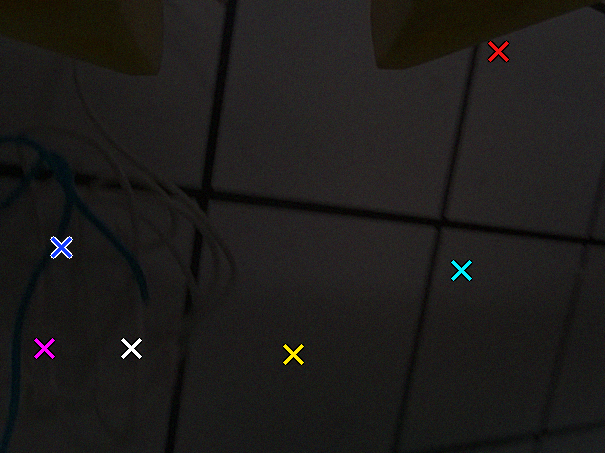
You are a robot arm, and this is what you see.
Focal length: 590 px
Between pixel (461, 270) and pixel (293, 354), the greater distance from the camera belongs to pixel (461, 270).
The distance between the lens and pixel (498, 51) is 23.1cm.
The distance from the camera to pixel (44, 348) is 15.9cm.
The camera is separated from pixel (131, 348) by 17.2cm.
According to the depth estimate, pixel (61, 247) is 15.7cm from the camera.
